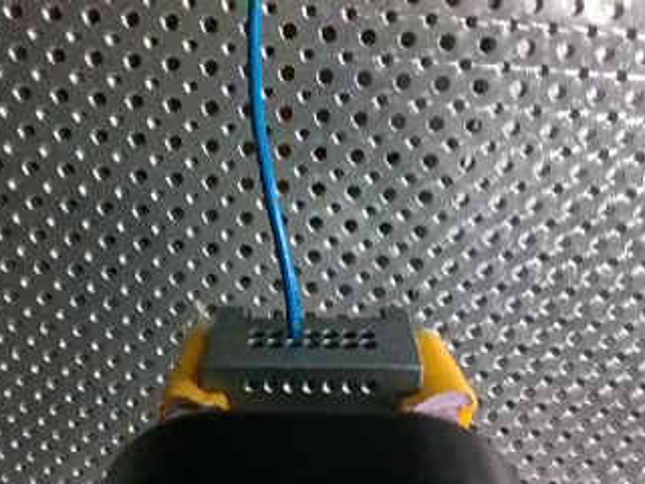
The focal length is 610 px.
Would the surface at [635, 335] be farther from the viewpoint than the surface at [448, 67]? yep
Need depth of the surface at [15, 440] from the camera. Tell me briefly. Looks like 404 mm.
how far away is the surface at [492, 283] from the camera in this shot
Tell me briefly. 359 mm, roughly.
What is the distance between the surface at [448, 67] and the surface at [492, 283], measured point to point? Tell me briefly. It comes to 126 mm.
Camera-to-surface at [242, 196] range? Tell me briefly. About 342 mm from the camera.
